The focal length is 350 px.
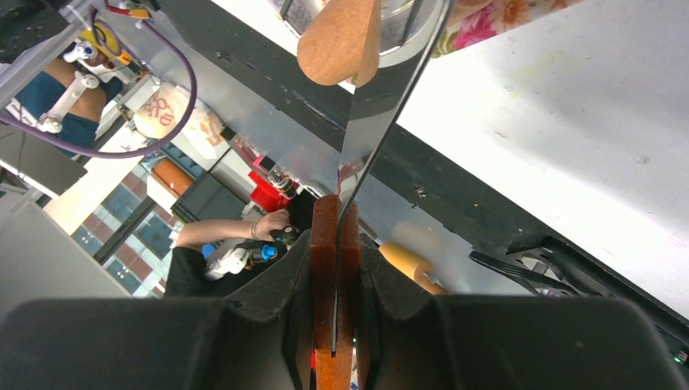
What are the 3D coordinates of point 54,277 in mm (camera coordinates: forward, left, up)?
(2587, 2139, -617)

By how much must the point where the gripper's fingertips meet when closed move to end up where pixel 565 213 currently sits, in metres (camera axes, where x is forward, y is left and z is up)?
(0.042, -0.126, 0.008)

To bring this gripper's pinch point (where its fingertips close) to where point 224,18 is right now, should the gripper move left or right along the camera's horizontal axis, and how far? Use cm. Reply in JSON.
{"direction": "left", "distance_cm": 9.1}

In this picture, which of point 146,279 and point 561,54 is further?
point 146,279

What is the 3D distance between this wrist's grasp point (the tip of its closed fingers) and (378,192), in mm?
270

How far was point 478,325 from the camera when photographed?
3.3 centimetres

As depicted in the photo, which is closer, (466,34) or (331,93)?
(466,34)

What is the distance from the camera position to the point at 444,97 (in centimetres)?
17.7

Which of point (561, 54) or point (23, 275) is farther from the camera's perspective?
point (23, 275)

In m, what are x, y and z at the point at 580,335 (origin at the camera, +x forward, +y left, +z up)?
(0.031, -0.021, -0.013)

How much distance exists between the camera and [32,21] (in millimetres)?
333

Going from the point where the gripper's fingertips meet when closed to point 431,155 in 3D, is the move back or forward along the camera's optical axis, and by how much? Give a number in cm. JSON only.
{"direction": "forward", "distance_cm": 9.3}

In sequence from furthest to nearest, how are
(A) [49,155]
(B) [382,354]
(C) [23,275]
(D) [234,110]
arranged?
(C) [23,275] > (A) [49,155] > (D) [234,110] > (B) [382,354]

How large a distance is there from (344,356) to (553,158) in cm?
12.8

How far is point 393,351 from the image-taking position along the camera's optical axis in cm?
6.1

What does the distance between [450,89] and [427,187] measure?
134mm

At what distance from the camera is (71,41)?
2.170 ft

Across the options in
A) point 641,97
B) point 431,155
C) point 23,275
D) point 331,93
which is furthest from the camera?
point 23,275

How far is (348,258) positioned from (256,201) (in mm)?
984

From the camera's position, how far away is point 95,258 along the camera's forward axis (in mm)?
2891

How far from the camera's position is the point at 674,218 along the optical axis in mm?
141

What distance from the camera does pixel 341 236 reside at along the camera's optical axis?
0.107 metres

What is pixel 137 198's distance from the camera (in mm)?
3025

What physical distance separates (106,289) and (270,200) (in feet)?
8.047

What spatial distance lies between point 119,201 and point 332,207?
3.463 meters

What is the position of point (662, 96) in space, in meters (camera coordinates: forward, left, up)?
(0.104, -0.096, 0.029)

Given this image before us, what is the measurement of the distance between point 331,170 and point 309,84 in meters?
0.201
